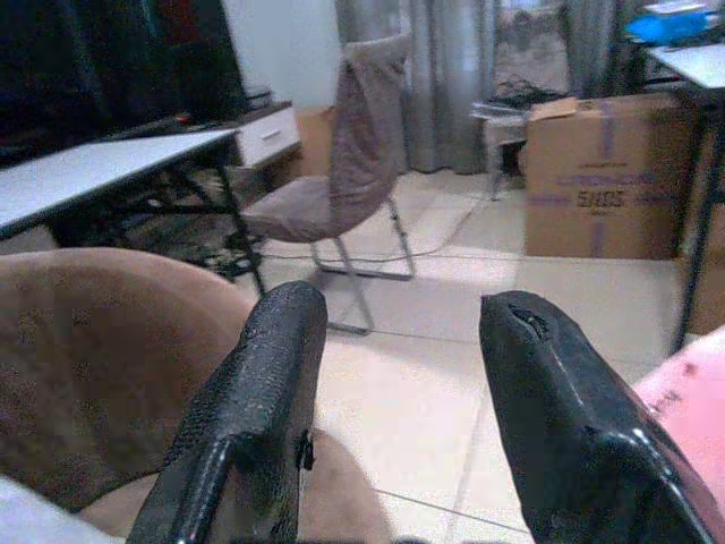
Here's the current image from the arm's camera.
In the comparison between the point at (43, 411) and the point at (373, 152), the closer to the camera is the point at (43, 411).
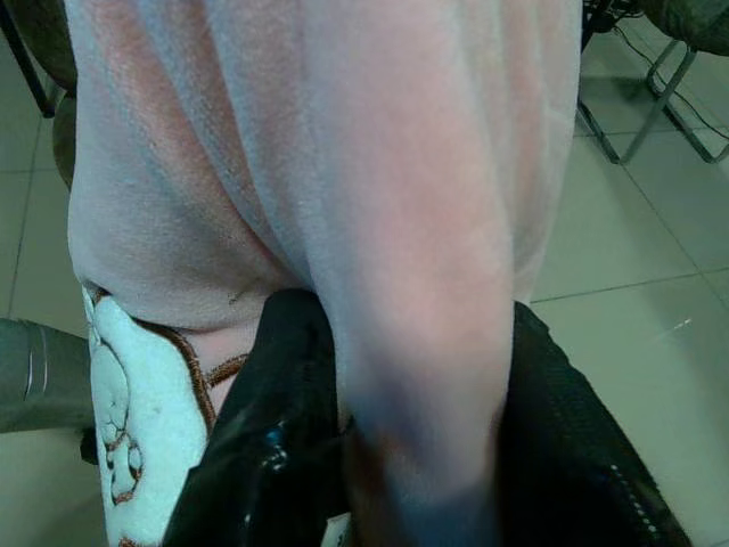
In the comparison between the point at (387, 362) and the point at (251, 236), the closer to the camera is the point at (387, 362).
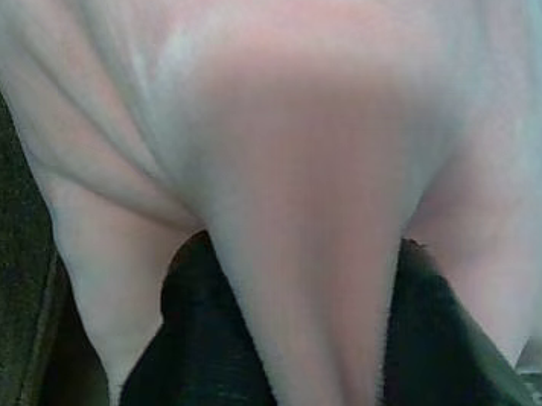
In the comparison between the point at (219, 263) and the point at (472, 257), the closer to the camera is the point at (219, 263).
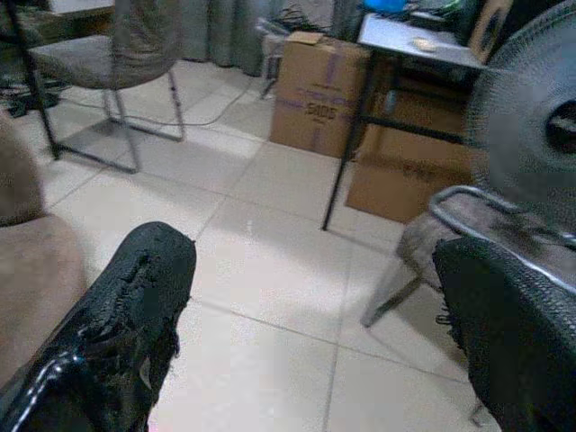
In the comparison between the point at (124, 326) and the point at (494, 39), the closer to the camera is the point at (124, 326).
